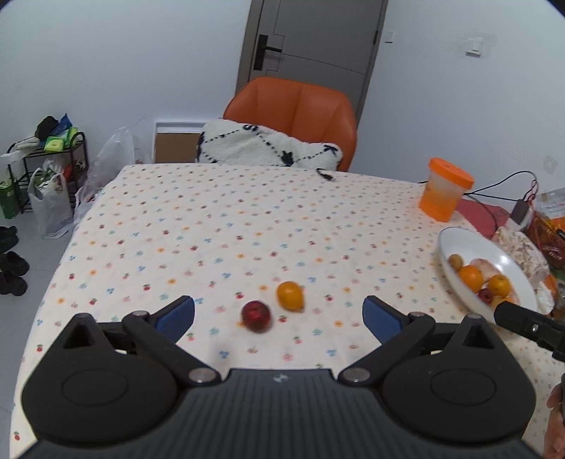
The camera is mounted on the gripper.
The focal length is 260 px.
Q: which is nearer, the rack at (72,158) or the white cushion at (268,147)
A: the white cushion
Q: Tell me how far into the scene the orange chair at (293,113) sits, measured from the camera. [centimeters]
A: 89.9 cm
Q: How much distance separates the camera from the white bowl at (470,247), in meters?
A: 0.358 m
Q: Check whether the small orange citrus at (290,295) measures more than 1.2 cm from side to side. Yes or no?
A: yes
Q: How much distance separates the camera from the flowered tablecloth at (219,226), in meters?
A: 0.321 m
